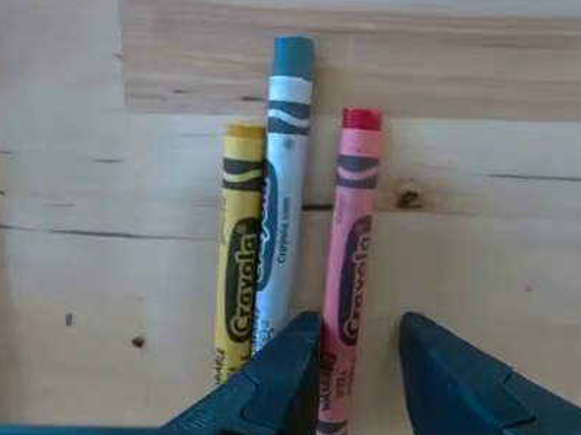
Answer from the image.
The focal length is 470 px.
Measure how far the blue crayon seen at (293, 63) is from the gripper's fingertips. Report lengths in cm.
around 6.2 cm

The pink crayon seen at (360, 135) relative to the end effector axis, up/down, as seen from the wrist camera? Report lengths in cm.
up 4.6 cm

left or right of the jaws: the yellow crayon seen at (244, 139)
left

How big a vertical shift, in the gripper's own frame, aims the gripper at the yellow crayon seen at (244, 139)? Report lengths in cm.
up 4.4 cm

